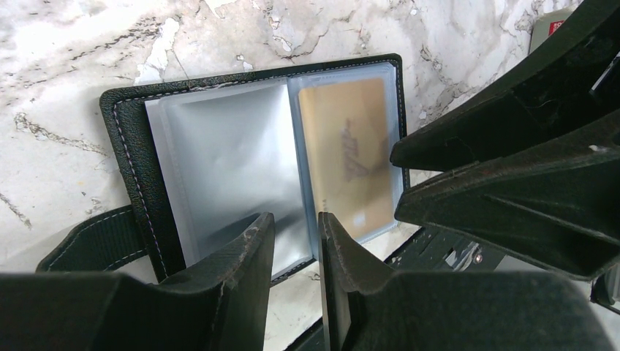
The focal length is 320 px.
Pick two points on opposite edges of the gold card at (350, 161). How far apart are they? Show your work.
True size ≈ 8.7 cm
Opposite edges: (340, 83), (361, 237)
Apparent size = sqrt((361 - 340)^2 + (237 - 83)^2) = 155 px
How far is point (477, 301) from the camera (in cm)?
3.2
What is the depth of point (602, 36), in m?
0.121
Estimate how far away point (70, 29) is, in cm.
9.9
